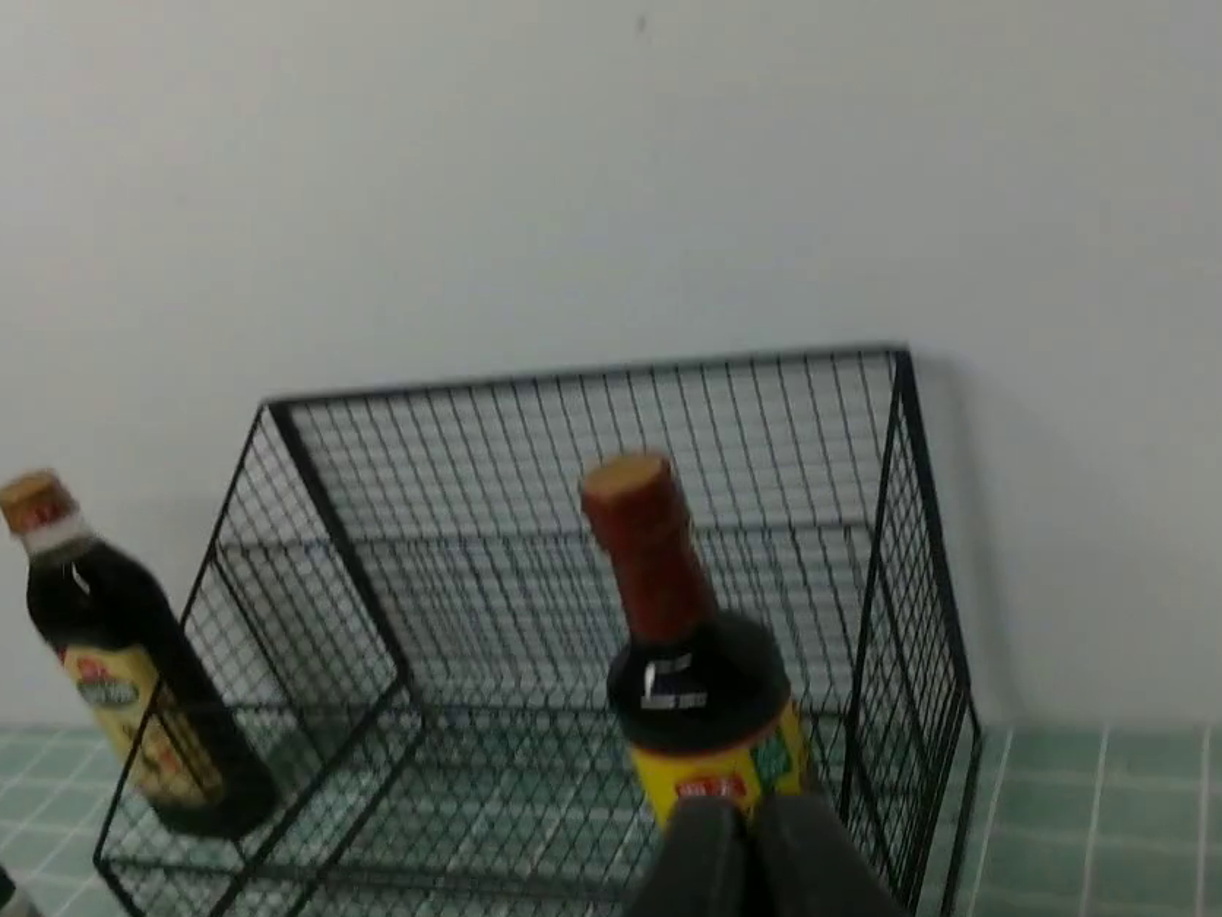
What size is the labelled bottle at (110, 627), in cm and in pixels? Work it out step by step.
Physical size ≈ 23.8 cm
Opposite edges: (19, 478), (238, 837)
Apparent size = sqrt((238 - 19)^2 + (837 - 478)^2) = 421 px
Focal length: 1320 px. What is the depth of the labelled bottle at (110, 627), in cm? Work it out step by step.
Depth = focal length * physical size / apparent size = 1320 * 23.8 / 421 = 74.6 cm
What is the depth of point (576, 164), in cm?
59.8
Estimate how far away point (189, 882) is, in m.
0.770
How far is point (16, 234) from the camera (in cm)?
71.5
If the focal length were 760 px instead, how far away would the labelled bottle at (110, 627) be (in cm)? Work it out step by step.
Depth = focal length * physical size / apparent size = 760 * 23.8 / 421 = 43.0 cm
